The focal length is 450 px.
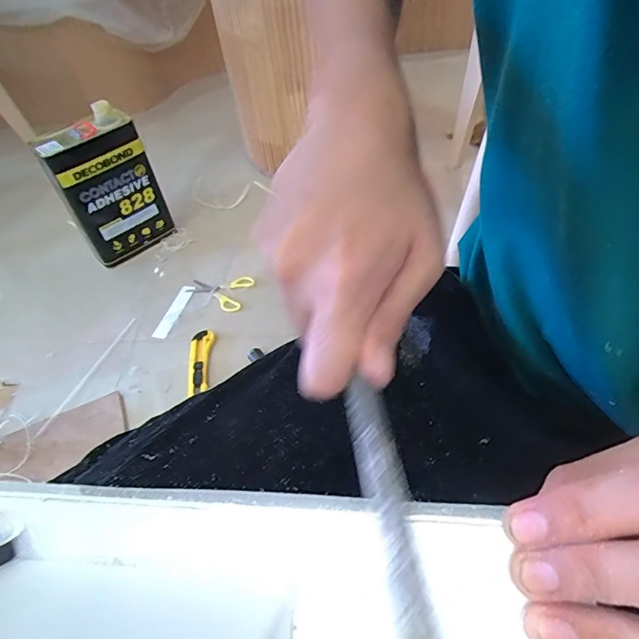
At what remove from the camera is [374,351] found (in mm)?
172

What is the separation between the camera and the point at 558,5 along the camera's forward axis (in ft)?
0.602

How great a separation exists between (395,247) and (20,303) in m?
1.132

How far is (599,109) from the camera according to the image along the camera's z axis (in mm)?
181

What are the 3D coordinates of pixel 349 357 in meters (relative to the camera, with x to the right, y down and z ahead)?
(0.011, 0.014, 0.171)

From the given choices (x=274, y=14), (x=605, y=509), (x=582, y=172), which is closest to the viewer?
(x=605, y=509)

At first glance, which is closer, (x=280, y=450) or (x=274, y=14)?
(x=280, y=450)

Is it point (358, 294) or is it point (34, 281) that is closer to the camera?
point (358, 294)

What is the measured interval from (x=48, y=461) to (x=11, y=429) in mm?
99

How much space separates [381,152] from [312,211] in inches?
1.53

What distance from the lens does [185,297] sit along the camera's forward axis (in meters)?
0.820

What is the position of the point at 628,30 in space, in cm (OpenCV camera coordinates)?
(11.3, -10.6, 16.5)

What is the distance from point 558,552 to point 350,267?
0.111 m

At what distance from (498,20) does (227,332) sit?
0.603 metres

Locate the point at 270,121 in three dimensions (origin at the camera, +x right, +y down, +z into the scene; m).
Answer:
(-0.105, -0.421, 0.955)

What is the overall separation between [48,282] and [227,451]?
1.055 metres

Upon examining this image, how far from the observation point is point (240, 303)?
2.619ft

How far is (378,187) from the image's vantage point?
0.181 meters

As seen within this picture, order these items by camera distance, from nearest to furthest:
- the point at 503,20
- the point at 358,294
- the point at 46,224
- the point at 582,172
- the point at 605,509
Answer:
1. the point at 605,509
2. the point at 358,294
3. the point at 582,172
4. the point at 503,20
5. the point at 46,224

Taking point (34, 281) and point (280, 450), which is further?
point (34, 281)

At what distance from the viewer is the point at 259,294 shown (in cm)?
80.5

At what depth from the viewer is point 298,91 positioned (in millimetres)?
878

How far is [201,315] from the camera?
787 mm
